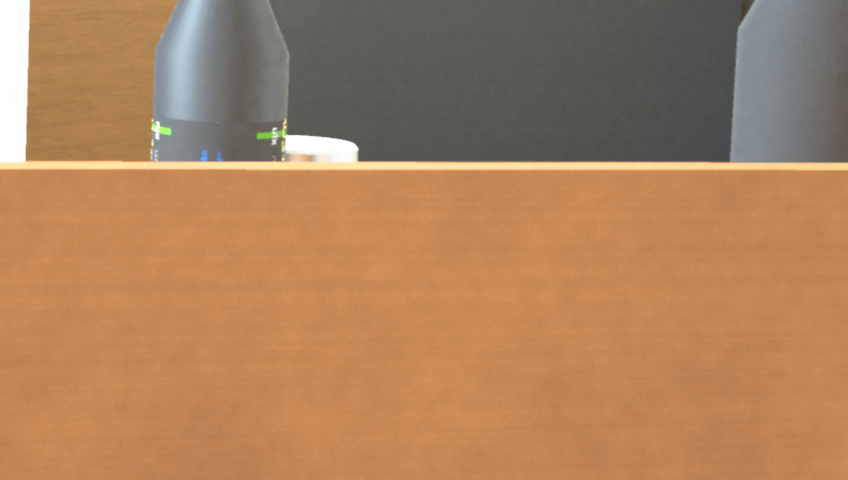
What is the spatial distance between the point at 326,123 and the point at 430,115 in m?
0.12

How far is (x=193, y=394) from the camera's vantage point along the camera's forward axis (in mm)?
1105

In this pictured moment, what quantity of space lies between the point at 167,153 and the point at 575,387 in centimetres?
66.9

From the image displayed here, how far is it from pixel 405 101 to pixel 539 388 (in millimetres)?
2284

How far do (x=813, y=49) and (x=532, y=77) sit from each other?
1997mm

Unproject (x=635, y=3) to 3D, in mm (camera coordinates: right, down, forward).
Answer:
(232, -260, 3493)

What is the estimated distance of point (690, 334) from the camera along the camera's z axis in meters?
1.16

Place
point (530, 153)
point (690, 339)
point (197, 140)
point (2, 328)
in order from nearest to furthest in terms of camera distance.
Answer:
point (2, 328) → point (690, 339) → point (197, 140) → point (530, 153)

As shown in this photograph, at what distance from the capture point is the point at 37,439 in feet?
3.57

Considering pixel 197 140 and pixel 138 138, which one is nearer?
pixel 197 140

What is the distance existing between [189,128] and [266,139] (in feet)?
0.14

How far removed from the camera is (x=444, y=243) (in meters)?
1.13

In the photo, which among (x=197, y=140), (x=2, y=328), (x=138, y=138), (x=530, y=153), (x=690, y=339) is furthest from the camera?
(x=138, y=138)

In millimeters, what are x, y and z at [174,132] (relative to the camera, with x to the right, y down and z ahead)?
(-140, -60, 1777)

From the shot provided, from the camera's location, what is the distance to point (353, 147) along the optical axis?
187.5 centimetres

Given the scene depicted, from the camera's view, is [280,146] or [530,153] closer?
[280,146]

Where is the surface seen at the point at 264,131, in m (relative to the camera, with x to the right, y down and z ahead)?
(-0.089, -0.061, 1.780)

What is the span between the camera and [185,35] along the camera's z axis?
1.77m

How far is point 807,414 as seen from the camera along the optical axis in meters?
1.19

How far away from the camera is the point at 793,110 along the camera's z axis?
147.9cm

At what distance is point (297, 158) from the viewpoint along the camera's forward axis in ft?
6.05

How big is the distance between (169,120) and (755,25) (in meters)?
0.41

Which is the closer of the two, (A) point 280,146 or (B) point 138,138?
(A) point 280,146
